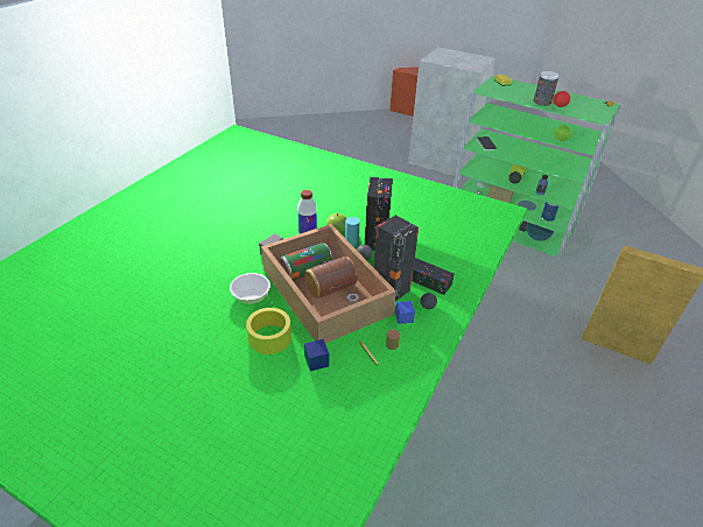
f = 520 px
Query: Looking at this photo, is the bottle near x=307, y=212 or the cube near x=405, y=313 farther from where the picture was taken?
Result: the bottle
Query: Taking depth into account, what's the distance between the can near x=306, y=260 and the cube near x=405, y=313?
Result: 0.28 metres
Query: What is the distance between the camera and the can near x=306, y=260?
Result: 1.28 metres
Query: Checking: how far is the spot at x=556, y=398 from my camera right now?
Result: 2.18 metres
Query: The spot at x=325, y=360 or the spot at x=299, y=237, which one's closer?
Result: the spot at x=325, y=360
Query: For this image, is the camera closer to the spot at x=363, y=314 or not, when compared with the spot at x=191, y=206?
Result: yes
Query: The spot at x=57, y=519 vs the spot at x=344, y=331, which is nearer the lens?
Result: the spot at x=57, y=519
